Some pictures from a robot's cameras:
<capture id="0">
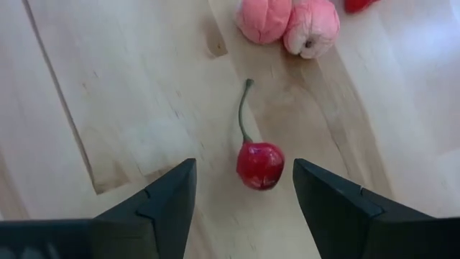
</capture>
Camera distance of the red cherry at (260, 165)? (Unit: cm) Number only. 10.1
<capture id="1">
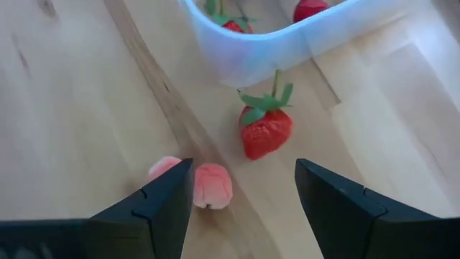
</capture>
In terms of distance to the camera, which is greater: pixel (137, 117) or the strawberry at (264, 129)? pixel (137, 117)
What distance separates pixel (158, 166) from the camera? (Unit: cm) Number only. 13.1
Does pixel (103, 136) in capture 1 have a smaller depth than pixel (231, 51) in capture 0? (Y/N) N
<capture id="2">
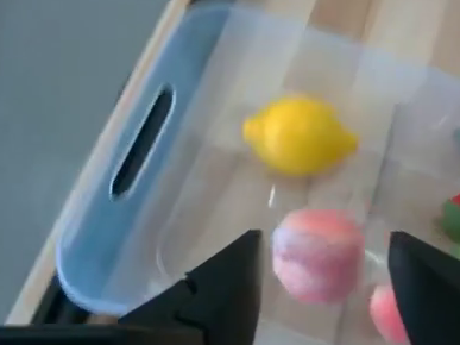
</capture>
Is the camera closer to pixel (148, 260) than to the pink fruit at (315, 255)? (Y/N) N
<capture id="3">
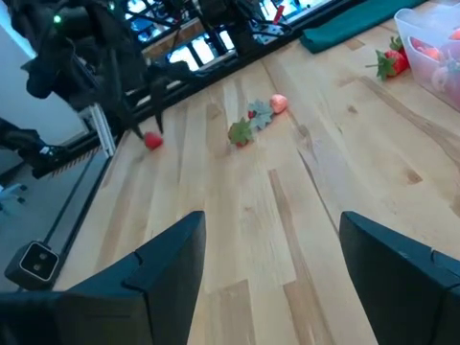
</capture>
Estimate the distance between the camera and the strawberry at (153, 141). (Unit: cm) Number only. 61.0
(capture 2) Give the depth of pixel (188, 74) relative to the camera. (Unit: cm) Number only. 19.7
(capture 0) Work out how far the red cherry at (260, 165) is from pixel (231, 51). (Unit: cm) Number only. 6.2
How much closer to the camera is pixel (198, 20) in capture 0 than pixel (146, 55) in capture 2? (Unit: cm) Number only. 13.6
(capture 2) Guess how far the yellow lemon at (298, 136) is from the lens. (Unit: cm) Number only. 19.4
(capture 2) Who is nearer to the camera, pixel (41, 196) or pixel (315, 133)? pixel (315, 133)
